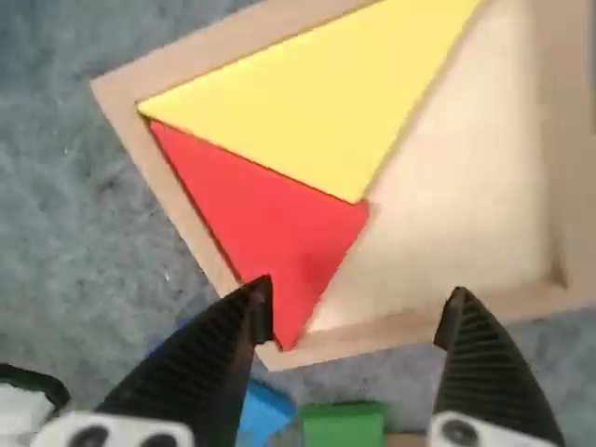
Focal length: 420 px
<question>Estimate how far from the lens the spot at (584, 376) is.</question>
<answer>176 millimetres.</answer>
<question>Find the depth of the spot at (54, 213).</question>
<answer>152 millimetres.</answer>
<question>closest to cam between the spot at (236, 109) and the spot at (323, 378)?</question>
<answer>The spot at (236, 109).</answer>
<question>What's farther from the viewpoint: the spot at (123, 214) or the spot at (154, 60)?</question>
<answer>The spot at (123, 214).</answer>
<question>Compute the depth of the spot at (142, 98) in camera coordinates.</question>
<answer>119 millimetres.</answer>
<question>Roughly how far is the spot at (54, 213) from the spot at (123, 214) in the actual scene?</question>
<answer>25 millimetres.</answer>
